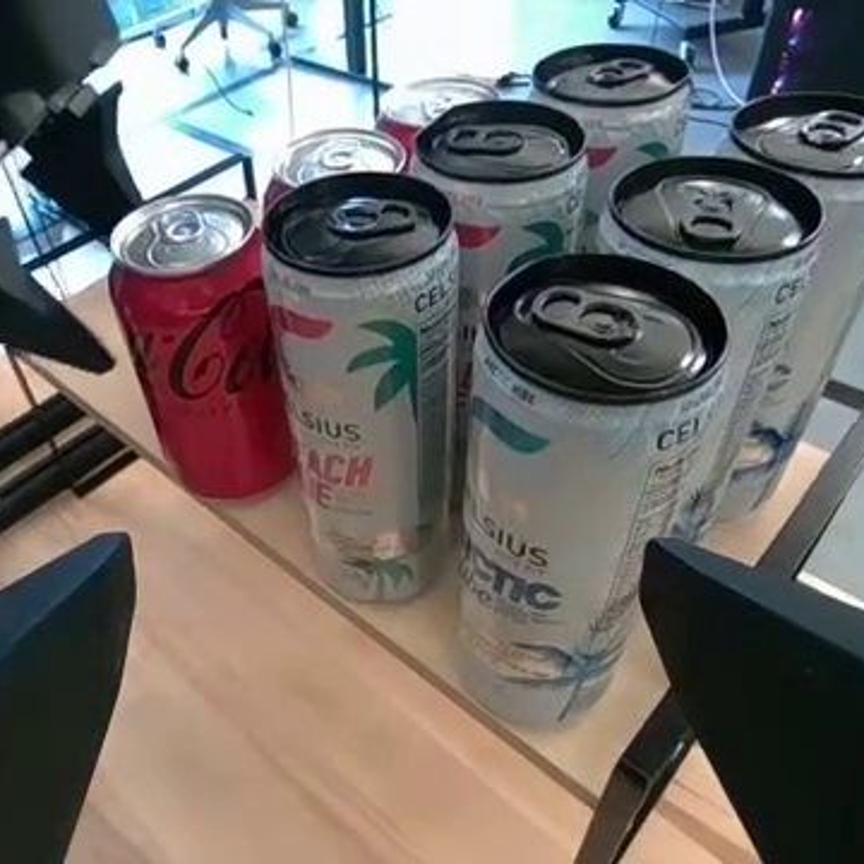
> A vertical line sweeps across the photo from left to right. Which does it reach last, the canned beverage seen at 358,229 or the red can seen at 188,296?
The canned beverage.
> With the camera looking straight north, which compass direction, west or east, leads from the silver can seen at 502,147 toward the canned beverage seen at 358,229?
West.
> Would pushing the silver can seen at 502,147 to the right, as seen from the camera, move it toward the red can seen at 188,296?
No.
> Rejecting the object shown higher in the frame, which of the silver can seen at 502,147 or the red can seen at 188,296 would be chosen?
The red can.
